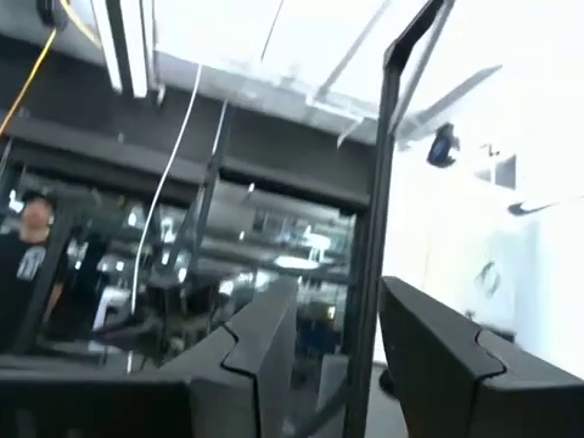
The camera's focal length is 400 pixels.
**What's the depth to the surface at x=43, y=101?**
~312.1 cm.

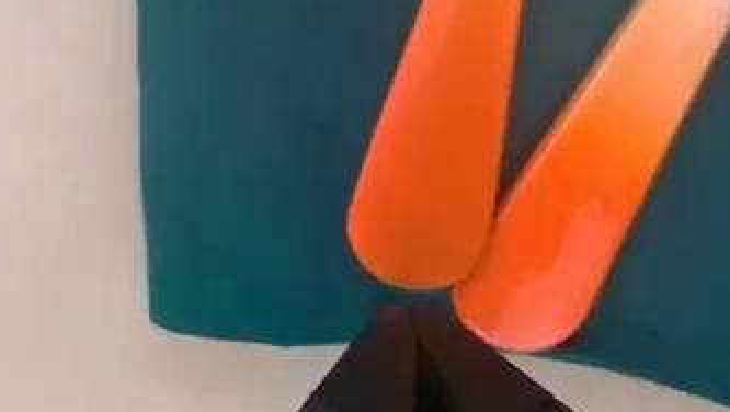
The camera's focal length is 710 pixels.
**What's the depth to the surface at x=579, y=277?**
~11.1 cm.

